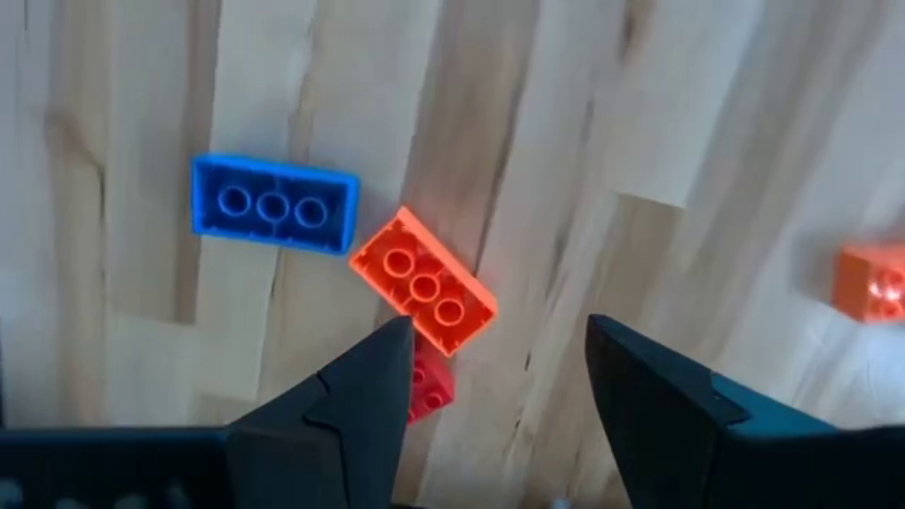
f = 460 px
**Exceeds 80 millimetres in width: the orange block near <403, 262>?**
No.

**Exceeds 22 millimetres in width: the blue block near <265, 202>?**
Yes.

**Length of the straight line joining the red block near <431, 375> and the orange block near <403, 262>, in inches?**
2.3

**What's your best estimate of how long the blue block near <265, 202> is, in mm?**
66

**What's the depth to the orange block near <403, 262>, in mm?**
205

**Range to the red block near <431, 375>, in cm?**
22.0

